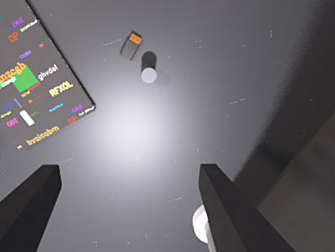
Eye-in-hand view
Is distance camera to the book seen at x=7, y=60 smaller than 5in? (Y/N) N
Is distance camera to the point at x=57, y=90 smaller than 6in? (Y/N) N
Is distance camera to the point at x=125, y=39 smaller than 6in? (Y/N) N
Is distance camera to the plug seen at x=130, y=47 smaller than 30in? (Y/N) Y
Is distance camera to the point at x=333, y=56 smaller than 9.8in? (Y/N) N
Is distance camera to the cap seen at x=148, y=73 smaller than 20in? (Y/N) Y
